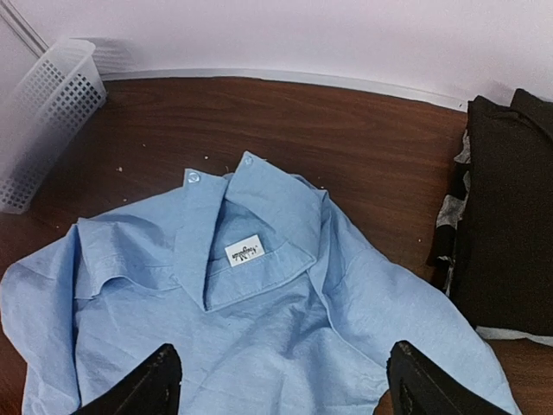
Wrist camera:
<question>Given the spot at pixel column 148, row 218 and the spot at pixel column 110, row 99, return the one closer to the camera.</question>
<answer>spot at pixel column 148, row 218</answer>
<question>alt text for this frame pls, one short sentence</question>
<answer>A light blue collared shirt lies on a dark wood surface, with gripper fingertips at the bottom edge.</answer>
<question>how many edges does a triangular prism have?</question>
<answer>9 edges</answer>
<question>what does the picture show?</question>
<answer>A wrist-camera view of a blue garment spread on a brown wooden surface, with a white perforated plastic basket on the left and dark folded fabric on the right.</answer>
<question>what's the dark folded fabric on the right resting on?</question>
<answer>the brown wooden surface</answer>
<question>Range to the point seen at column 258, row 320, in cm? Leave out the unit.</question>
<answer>24.6</answer>
